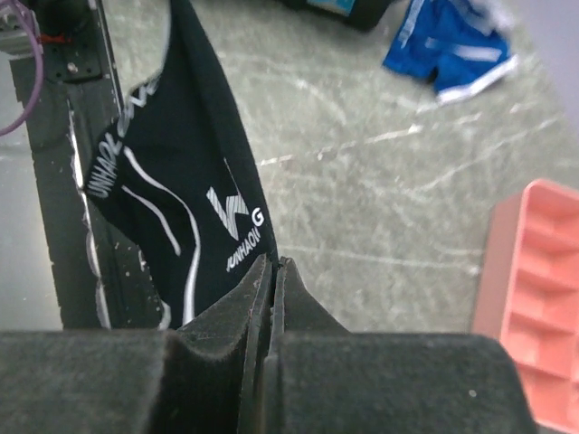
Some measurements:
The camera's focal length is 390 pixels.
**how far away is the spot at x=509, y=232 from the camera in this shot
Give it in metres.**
0.531 meters

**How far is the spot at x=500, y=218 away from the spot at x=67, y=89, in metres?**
0.645 meters

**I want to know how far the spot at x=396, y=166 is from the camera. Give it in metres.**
0.596 meters

